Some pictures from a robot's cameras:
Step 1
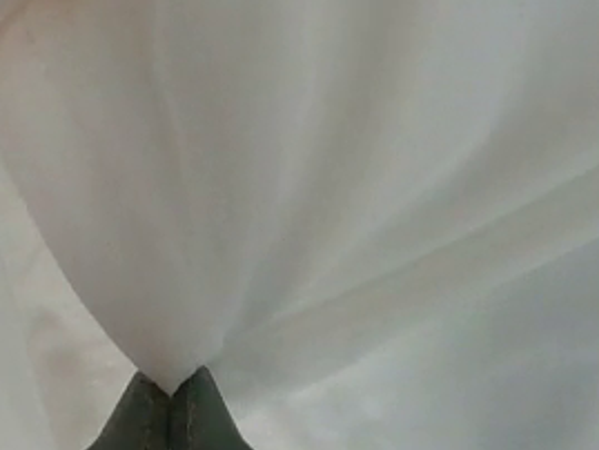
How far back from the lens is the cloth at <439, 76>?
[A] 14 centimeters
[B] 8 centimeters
A
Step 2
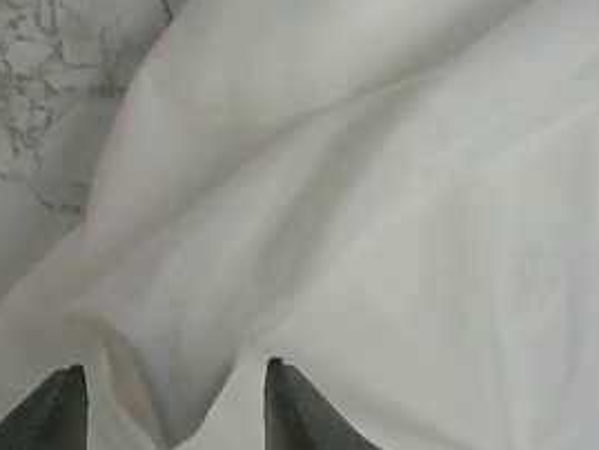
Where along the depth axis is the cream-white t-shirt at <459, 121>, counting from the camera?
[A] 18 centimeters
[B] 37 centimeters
A
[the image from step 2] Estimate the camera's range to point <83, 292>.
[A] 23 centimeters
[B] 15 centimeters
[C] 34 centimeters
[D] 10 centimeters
B
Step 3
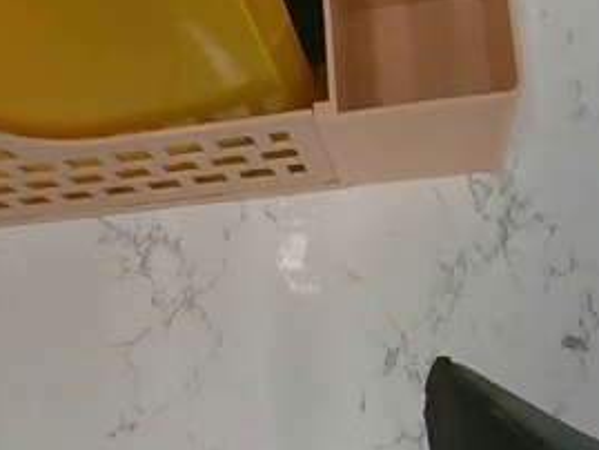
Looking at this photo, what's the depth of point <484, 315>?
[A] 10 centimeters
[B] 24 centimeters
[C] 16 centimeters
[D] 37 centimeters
D
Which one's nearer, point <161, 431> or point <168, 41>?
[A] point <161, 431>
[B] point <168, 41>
B
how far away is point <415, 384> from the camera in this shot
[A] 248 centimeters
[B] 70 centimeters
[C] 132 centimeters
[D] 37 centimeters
D
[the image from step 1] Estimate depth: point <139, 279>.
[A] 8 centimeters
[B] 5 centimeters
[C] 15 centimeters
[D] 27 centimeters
C
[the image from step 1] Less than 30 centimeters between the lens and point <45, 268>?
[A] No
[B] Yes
B
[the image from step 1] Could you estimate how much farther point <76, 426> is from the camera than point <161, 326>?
4 centimeters
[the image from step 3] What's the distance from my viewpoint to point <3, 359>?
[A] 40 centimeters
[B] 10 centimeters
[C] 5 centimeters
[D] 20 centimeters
A
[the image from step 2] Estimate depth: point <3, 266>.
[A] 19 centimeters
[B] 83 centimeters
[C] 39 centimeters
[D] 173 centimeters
A
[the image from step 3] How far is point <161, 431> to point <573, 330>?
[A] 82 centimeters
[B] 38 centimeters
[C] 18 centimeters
C
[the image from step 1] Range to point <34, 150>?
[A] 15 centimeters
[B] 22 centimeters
A
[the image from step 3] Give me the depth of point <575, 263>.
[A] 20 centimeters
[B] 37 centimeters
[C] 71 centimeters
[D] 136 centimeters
B
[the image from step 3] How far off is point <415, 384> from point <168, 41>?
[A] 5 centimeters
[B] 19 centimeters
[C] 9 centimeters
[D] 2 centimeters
B
